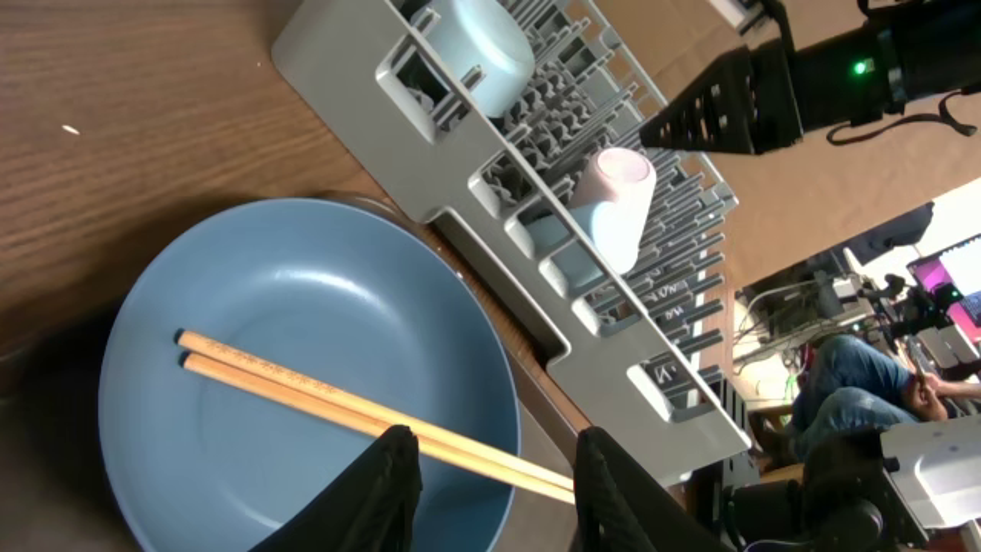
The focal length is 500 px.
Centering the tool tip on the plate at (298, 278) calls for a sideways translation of 109mm left.
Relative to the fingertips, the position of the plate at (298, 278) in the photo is higher.
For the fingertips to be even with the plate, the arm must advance 178mm.
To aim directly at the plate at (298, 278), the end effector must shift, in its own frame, down.
